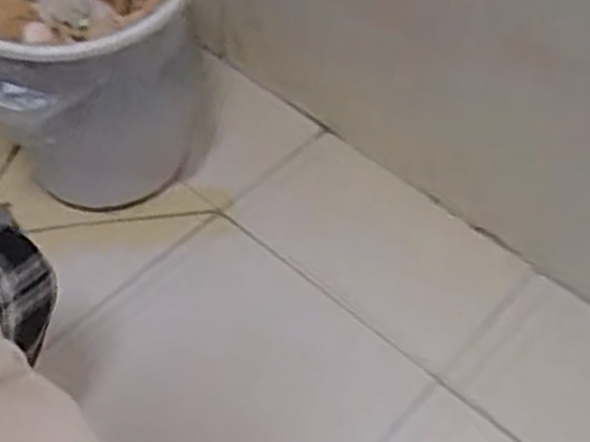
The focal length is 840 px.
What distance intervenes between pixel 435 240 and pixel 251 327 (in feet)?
0.81

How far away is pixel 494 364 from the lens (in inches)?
36.26

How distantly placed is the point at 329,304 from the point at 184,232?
0.610 feet

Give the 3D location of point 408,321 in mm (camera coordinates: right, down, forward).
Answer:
(134, 119, 997)

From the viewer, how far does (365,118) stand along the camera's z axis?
98.8 cm

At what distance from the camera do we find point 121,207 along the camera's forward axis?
37.01 inches

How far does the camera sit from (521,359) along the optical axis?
0.91 meters

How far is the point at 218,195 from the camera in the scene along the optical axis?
96.1cm

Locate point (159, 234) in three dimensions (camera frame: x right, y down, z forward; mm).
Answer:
(-151, 15, 931)

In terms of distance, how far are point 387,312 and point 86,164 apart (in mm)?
395

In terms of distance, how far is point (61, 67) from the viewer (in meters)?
0.71

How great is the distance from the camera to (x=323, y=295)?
87.4 cm

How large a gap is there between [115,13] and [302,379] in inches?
15.81

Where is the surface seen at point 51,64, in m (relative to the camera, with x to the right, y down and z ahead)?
(-0.206, -0.132, 0.699)

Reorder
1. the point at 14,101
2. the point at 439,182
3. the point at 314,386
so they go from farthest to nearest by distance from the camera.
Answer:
the point at 439,182 → the point at 314,386 → the point at 14,101

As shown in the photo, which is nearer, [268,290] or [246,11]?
[268,290]

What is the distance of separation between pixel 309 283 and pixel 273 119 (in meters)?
0.27

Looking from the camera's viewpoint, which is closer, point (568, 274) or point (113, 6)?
point (113, 6)

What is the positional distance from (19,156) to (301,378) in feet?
1.28

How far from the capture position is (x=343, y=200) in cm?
105.2

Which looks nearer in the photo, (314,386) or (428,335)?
(314,386)

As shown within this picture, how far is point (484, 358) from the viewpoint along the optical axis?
92.9 cm

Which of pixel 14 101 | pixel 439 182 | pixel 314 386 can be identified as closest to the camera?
pixel 14 101
